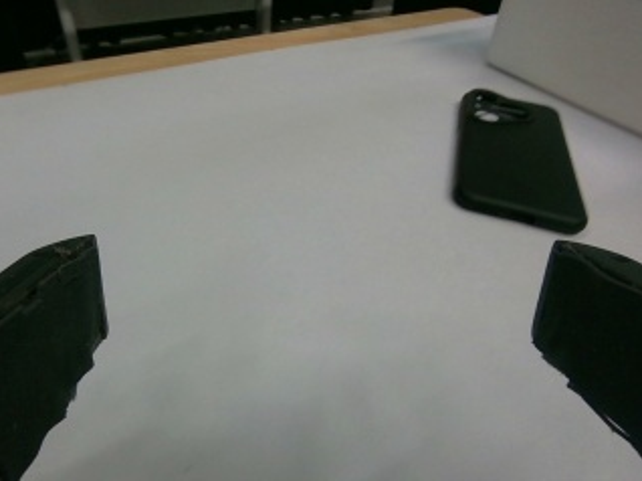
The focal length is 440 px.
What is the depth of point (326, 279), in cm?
22.0
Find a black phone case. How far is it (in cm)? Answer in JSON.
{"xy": [515, 178], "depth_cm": 28.1}
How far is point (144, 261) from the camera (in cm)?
22.2
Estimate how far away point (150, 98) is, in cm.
35.4
